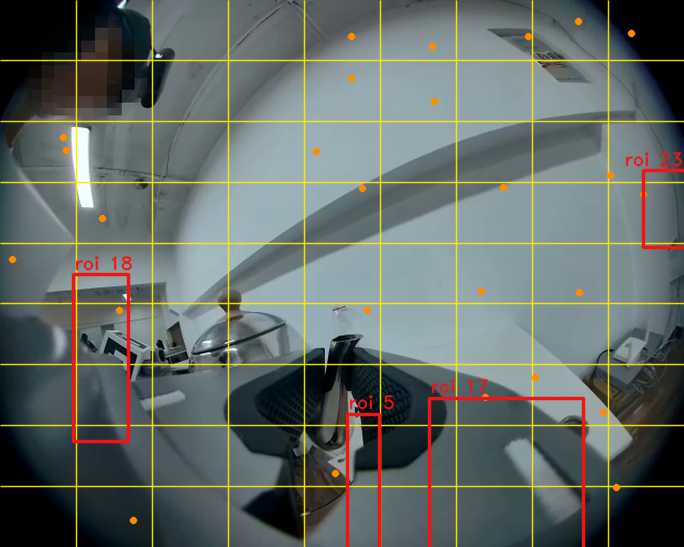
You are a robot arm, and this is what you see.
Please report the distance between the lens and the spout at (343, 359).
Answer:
About 3.9 inches
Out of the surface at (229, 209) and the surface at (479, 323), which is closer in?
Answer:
The surface at (479, 323)
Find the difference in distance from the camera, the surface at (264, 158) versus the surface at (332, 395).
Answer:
About 29.2 inches
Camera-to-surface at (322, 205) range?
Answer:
About 25.6 inches
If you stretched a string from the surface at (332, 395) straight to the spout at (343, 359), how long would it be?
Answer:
About 1.2 inches
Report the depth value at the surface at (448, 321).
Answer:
About 23.1 inches
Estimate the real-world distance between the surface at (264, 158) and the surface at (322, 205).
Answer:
About 24.6 inches
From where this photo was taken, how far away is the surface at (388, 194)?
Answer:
About 25.9 inches
